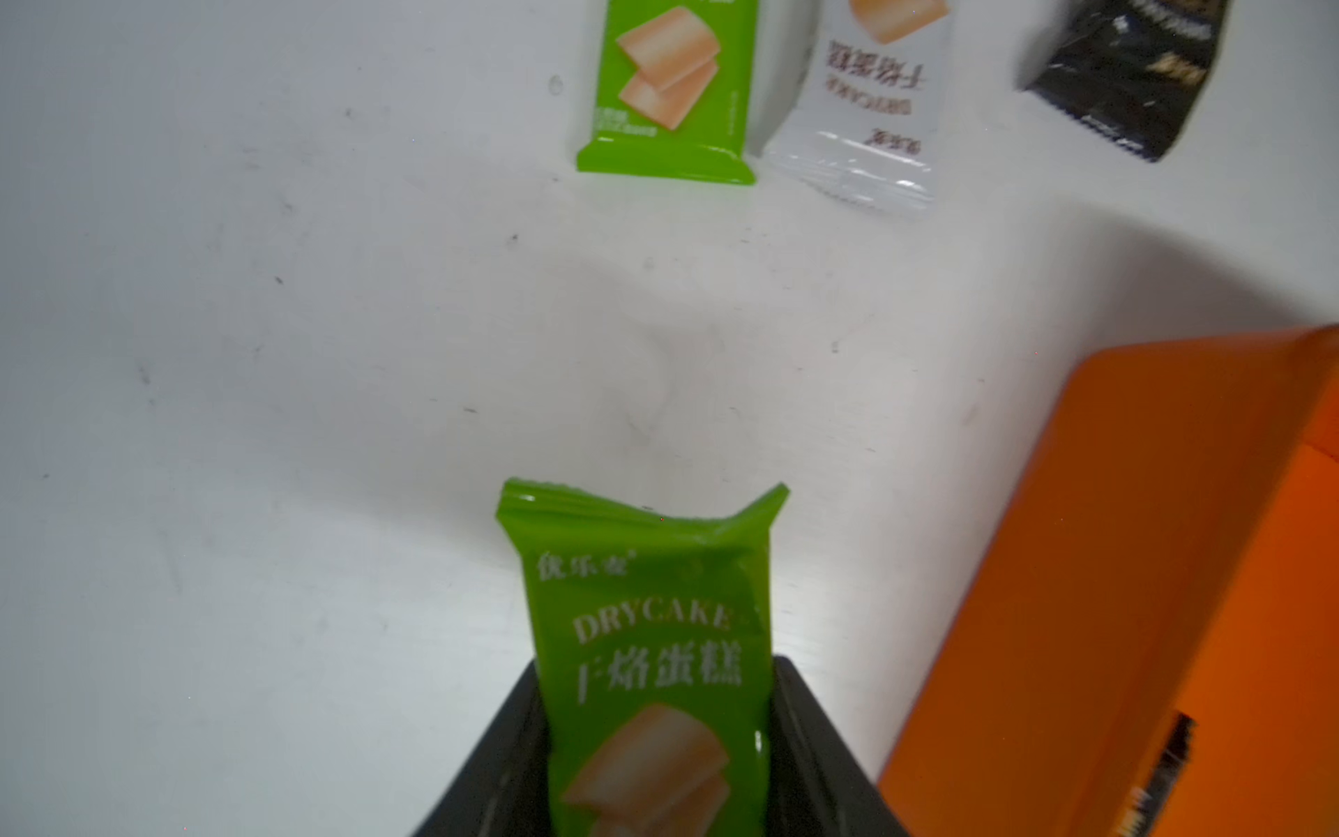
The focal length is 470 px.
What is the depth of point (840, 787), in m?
0.063
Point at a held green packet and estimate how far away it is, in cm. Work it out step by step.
Position in the image: (646, 579)
Opposite edges: (536, 658), (772, 662)
Size in pixels = √((772 − 536)² + (662 − 658)²) = 236 px
Actual size ≈ 3.9 cm
Distance = focal length × actual size ÷ size in pixels = 470 × 3.9 ÷ 236 = 7.8 cm
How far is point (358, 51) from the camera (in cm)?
14.5
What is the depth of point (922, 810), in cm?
13.3
